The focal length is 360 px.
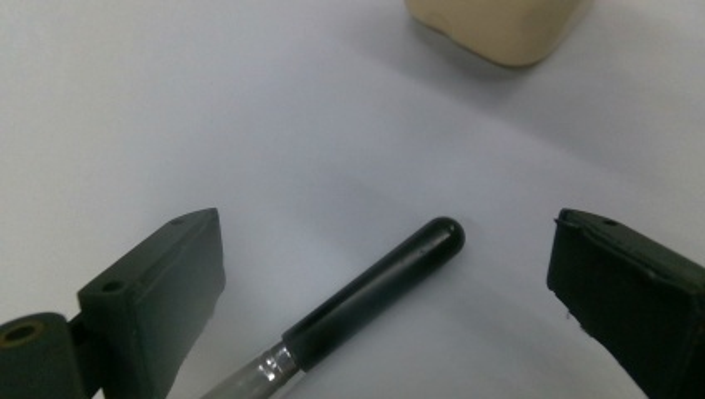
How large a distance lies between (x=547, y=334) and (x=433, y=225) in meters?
0.058

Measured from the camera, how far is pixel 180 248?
7.3cm

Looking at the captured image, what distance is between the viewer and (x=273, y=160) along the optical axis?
6.86 inches

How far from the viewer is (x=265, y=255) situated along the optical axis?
15.8 centimetres

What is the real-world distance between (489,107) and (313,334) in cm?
12.8

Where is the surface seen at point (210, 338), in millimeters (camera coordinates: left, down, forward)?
(58, 58, 148)

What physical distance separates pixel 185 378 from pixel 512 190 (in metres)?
0.156

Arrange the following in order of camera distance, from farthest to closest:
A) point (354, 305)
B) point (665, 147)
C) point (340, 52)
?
point (340, 52) → point (665, 147) → point (354, 305)

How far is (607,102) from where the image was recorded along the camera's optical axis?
0.164m

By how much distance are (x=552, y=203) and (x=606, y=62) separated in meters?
0.080

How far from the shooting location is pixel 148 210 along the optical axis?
0.173 metres

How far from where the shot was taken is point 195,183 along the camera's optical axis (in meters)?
0.175

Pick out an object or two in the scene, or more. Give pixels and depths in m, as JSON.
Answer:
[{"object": "handle", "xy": [374, 291], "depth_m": 0.134}]

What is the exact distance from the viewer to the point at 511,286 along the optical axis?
0.141m

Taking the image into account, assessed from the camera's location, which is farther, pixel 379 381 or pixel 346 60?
pixel 346 60

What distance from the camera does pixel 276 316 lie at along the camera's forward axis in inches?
5.84

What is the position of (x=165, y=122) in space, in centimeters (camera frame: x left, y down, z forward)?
(9.9, -4.0, 19.0)

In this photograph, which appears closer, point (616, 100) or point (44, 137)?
point (616, 100)
